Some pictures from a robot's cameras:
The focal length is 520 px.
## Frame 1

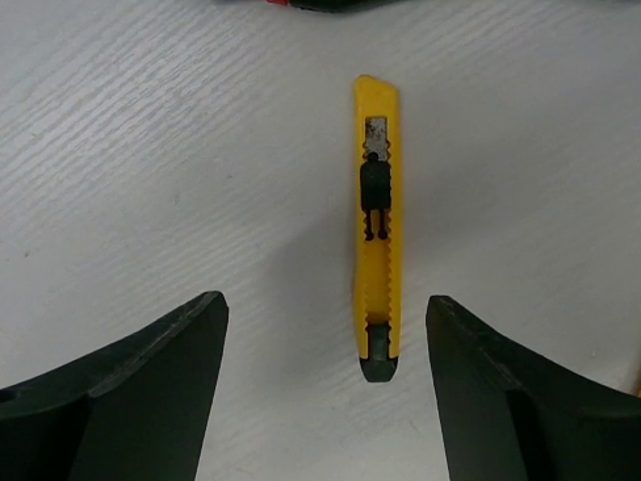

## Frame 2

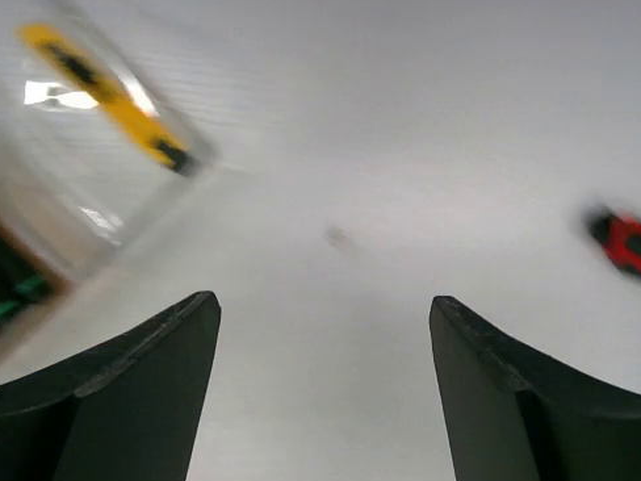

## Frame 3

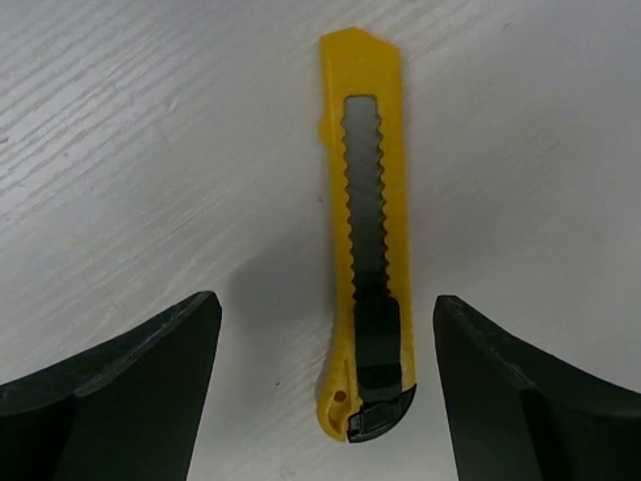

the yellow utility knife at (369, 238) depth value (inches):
6
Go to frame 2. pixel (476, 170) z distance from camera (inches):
12
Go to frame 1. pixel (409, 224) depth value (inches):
7
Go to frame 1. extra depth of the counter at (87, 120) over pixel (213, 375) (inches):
1
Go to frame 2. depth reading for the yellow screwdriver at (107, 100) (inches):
11
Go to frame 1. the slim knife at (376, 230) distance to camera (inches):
7
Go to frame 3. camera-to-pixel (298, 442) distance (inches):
7
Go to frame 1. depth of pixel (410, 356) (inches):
7
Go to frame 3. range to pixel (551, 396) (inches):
3
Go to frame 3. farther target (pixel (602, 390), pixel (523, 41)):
pixel (523, 41)
